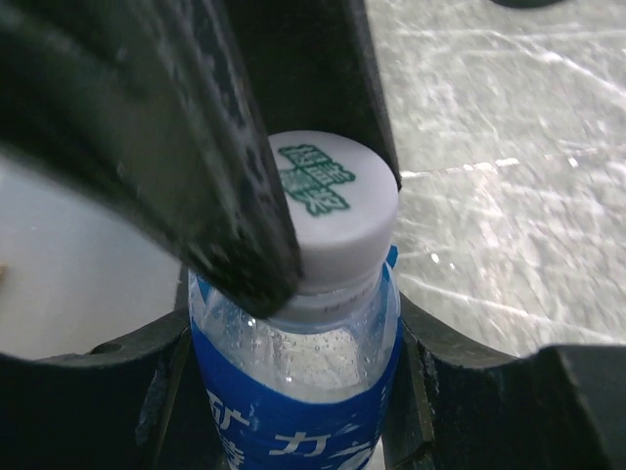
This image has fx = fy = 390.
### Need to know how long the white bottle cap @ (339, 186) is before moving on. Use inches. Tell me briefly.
Lengthwise, the white bottle cap @ (339, 186) comes in at around 1.1 inches.

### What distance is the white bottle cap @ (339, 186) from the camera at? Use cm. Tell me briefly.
Seen from the camera, the white bottle cap @ (339, 186) lies at a depth of 6.4 centimeters.

